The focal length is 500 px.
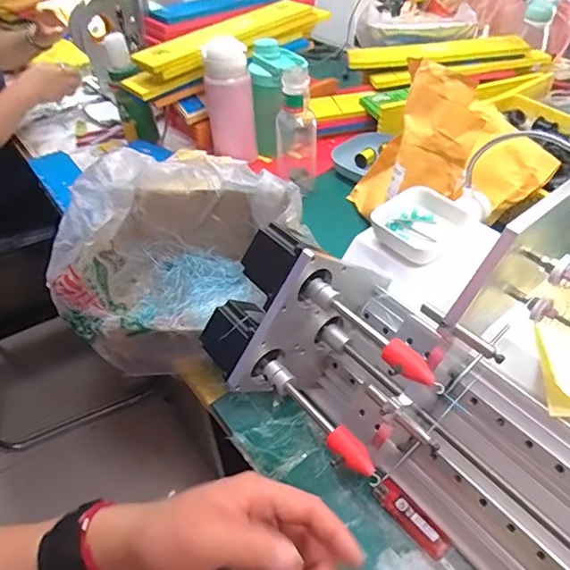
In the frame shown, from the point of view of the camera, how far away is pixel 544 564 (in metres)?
0.362

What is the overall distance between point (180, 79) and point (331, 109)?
0.304 m

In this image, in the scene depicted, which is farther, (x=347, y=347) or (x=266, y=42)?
(x=266, y=42)

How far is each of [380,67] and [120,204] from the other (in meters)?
0.685

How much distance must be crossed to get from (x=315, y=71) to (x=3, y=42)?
81.0cm

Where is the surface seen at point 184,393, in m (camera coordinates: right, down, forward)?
(-0.266, 0.287, 1.315)

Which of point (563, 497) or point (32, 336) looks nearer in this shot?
point (563, 497)

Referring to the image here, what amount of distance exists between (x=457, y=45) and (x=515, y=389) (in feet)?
2.868

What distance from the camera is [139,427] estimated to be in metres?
1.336

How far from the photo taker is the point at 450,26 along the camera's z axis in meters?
1.025

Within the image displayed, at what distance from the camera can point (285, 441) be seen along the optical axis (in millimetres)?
518

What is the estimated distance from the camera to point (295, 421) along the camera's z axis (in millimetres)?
533

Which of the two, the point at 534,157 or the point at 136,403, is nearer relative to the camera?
the point at 534,157

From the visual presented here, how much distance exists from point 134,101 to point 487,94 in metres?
0.631

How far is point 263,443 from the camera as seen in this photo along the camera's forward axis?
51.7 cm

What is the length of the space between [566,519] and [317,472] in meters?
0.219

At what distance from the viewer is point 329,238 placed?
2.682 ft

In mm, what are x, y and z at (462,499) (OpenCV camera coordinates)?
(145, 176, 408)

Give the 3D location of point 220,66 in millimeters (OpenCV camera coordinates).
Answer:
(-103, -347, 790)

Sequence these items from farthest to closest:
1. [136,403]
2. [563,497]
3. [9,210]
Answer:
[136,403] → [9,210] → [563,497]

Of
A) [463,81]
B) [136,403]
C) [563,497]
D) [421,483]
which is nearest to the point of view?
[563,497]

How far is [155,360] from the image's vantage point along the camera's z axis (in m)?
0.578

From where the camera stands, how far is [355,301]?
49.2 cm
